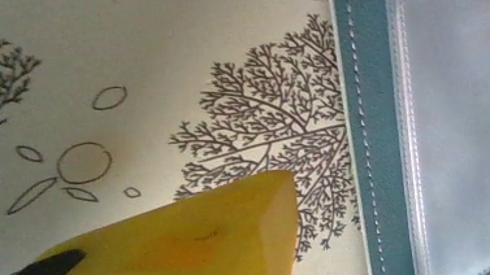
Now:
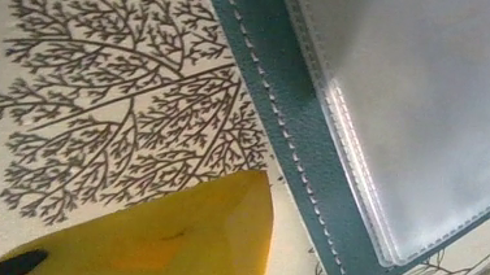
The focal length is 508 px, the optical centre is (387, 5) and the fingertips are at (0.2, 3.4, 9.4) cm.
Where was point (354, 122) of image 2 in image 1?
[421, 179]
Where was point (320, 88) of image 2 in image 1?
[403, 151]
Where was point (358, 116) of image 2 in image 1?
[425, 175]
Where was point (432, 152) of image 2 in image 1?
[469, 210]
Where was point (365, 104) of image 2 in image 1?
[431, 166]
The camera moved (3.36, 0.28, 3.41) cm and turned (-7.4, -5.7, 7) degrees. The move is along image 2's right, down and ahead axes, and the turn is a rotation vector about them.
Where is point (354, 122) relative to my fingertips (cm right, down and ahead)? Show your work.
In image 1: (421, 179)
Lens distortion: small
Corrected for the turn = (421, 179) rotated by (7.4, 5.7, -7) degrees = (487, 102)
Disparity in x = 487 − 354 = 133 px
Pixels from centre = 487 − 387 = 100 px
Depth = (focal length × move right − pixels from centre × move ahead) ÷ disparity = (508 × 3.36 − 100 × 3.41) ÷ 133 = (1706.88 − 341) ÷ 133 = 1365.88 ÷ 133 = 10.3 cm
Right of the camera = (x − centre x) × depth ÷ focal length = (354 − 387) × 10.3 ÷ 508 = -0.7 cm
Down from the camera = (y − centre y) × depth ÷ focal length = (122 − 5) × 10.3 ÷ 508 = 2.4 cm
From the fingertips = (right, down, depth) − fingertips = (-0.7, 2.4, 10.3) − (0.2, 3.4, 9.4) = (-0.9, -1.0, 0.9) cm
If I closed now, would that point be between the fingertips? maybe
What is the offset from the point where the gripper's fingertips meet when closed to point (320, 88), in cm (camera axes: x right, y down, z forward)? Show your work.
In image 1: (403, 151)
Lens distortion: small
Corrected for the turn = (403, 151) rotated by (7.4, 5.7, -7) degrees = (466, 77)
Disparity in x = 466 − 320 = 146 px
Pixels from centre = 466 − 387 = 79 px
Depth = (focal length × move right − pixels from centre × move ahead) ÷ disparity = (508 × 3.36 − 79 × 3.41) ÷ 146 = (1706.88 − 269.39) ÷ 146 = 1437.49 ÷ 146 = 9.8 cm
Right of the camera = (x − centre x) × depth ÷ focal length = (320 − 387) × 9.8 ÷ 508 = -1.3 cm
Down from the camera = (y − centre y) × depth ÷ focal length = (88 − 5) × 9.8 ÷ 508 = 1.6 cm
From the fingertips = (right, down, depth) − fingertips = (-1.3, 1.6, 9.8) − (0.2, 3.4, 9.4) = (-1.5, -1.8, 0.4) cm
If I closed now, would that point be between the fingertips? maybe
